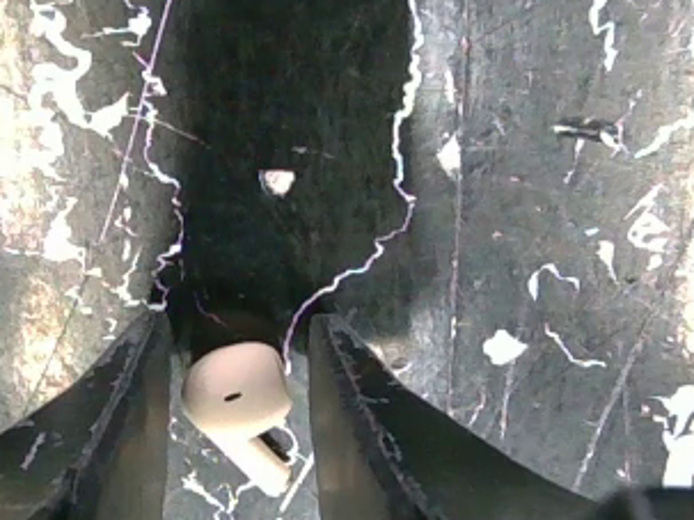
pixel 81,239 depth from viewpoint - 14 centimeters
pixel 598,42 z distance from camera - 14 centimeters
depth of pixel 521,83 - 14 centimeters
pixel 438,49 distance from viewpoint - 13 centimeters
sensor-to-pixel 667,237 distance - 15 centimeters
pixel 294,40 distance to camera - 13 centimeters
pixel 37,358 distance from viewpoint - 15 centimeters
